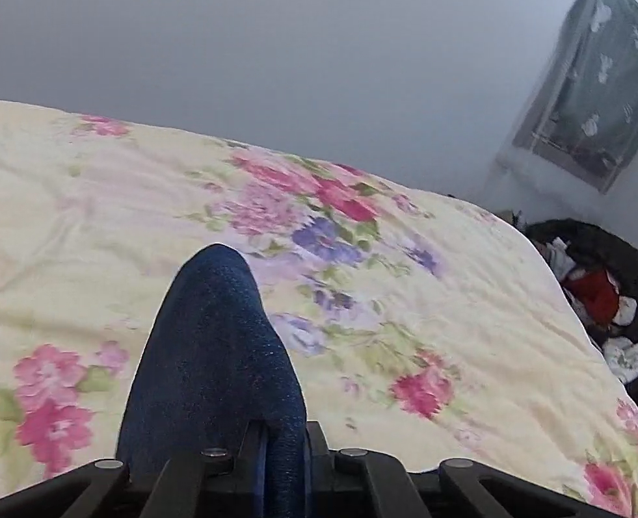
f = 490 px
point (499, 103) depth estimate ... 207.4 centimeters
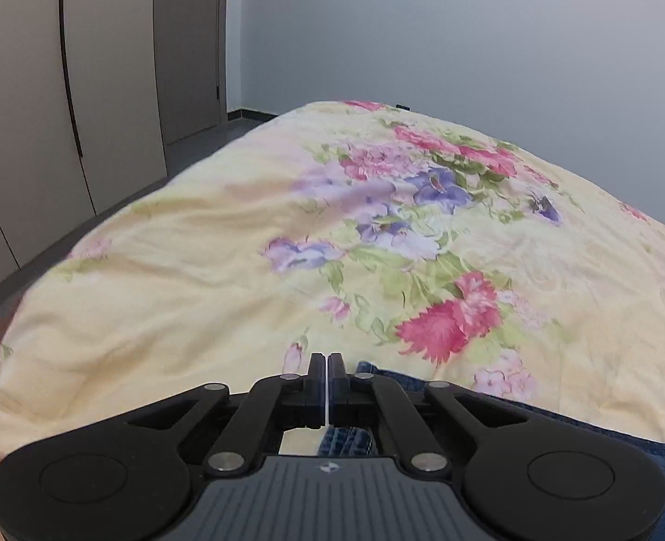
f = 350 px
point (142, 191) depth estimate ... 140.7 centimeters
